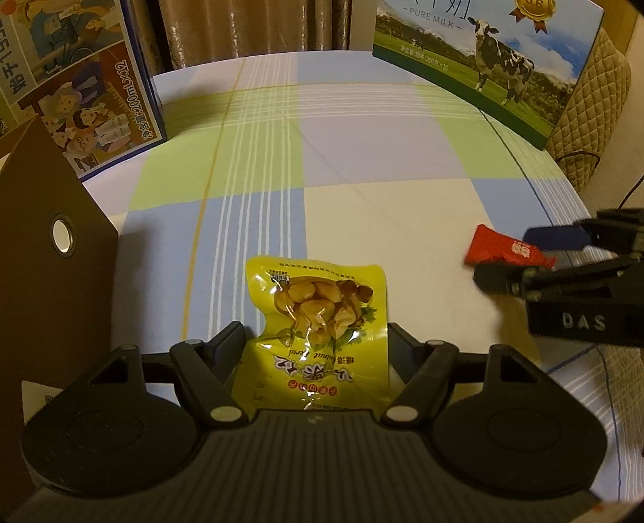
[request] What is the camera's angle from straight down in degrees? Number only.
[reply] 30
